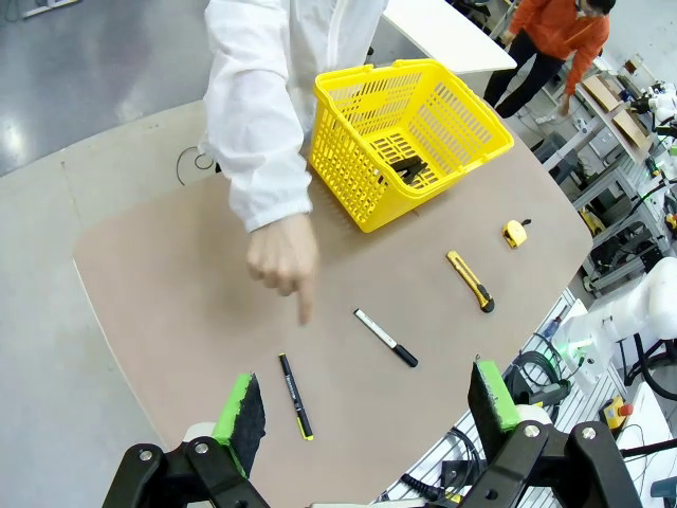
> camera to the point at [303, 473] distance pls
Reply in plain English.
Measured from the camera, the point at [303, 473] is 0.485 meters away.
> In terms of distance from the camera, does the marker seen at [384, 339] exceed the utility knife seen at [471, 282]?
No
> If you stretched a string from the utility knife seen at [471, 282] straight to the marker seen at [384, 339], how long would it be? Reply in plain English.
Going straight from the utility knife seen at [471, 282] to the marker seen at [384, 339] covers 0.234 meters.
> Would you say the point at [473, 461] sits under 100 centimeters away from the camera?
Yes
